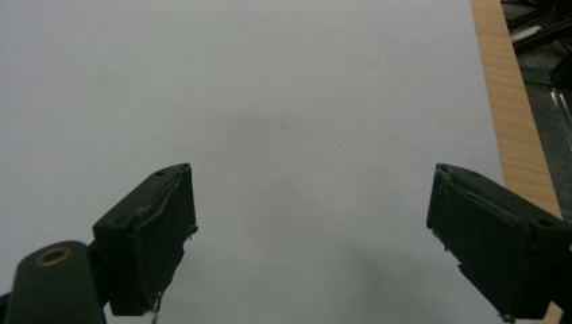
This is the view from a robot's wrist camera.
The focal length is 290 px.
If I'm looking through this camera, how far away is pixel x=413, y=215? -> I'd say 0.144m.
Identify the one closer to the camera: pixel x=567, y=91 or pixel x=239, y=169. -> Pixel x=239, y=169 is nearer.
Which one is closer up, pixel x=416, y=282 or pixel x=355, y=19? -> The closer one is pixel x=416, y=282.
Which is closer: pixel x=255, y=93, pixel x=379, y=219? -> Pixel x=379, y=219 is closer.
How far is pixel x=567, y=91 to pixel x=413, y=215? -> Estimated: 1.532m.
Based on this photo, what's the distance between pixel x=255, y=93 and pixel x=416, y=282? -> They're about 0.135m apart.
